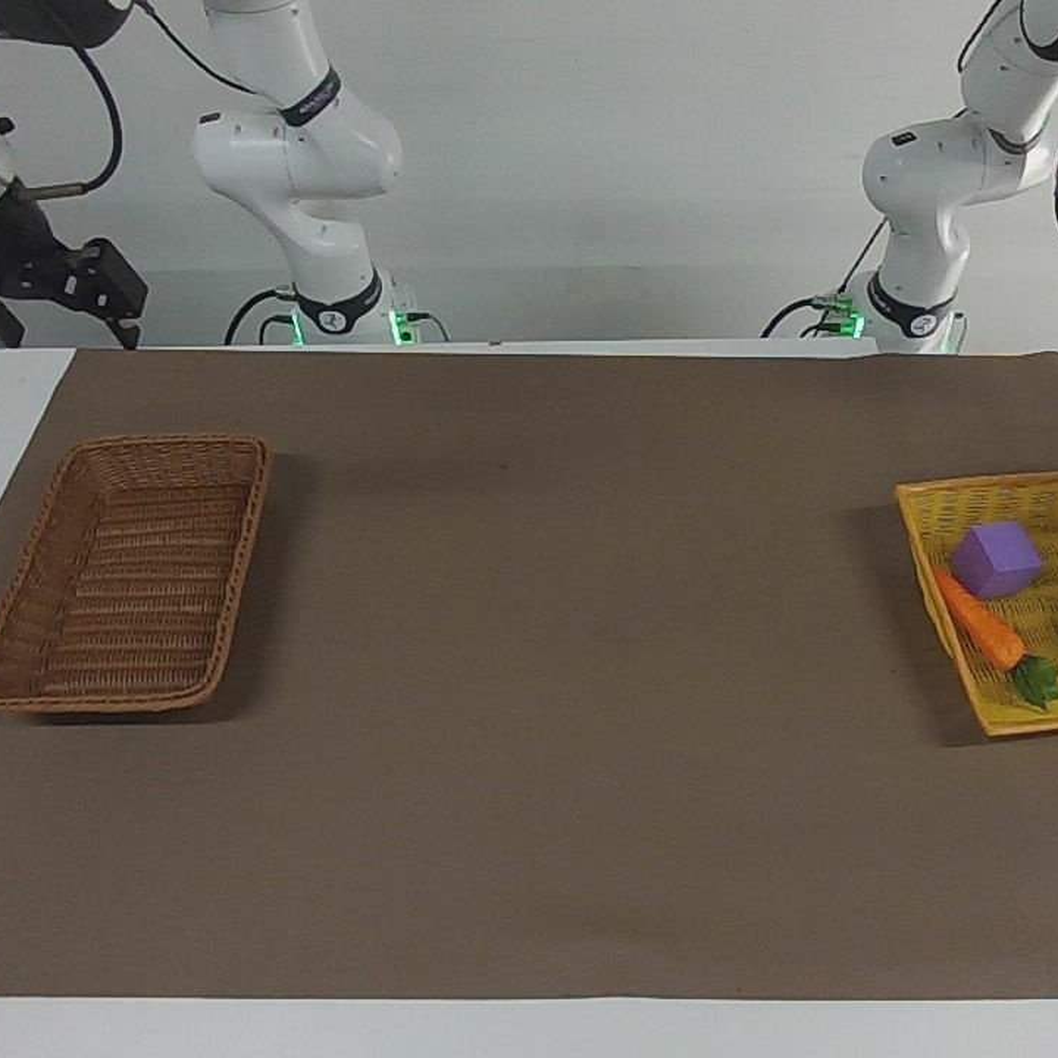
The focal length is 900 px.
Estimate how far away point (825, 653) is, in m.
0.987
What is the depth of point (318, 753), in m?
0.907
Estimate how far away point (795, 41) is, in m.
1.521
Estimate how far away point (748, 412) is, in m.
1.194
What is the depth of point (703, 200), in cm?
176.9
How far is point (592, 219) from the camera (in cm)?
178.4
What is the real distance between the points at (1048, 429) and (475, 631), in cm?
77.7
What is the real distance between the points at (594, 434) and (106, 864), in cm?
70.2
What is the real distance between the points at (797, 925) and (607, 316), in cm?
145.0
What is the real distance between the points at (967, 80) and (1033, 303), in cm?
113.1
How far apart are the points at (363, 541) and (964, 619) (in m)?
0.680
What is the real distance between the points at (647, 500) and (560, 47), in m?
0.883
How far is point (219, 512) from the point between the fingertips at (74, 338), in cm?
35.8
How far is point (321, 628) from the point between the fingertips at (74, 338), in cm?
39.0
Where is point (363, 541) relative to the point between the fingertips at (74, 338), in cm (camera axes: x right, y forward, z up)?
13.9, 33.3, -16.7
